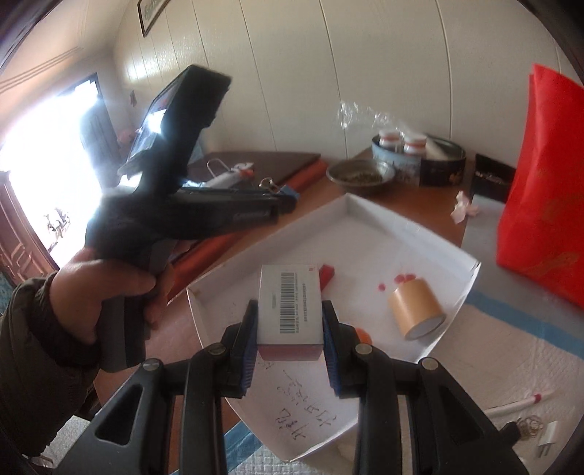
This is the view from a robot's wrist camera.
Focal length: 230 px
the white barcoded box seen at <290, 303>–the tray seen at <412, 228> distance: 258 mm.
farther from viewpoint the spot at <254, 124> vs the tray seen at <412, 228>: The spot at <254, 124>.
the spot at <174, 232> depth: 97 mm.
depth of the spot at <403, 125>: 516 mm.
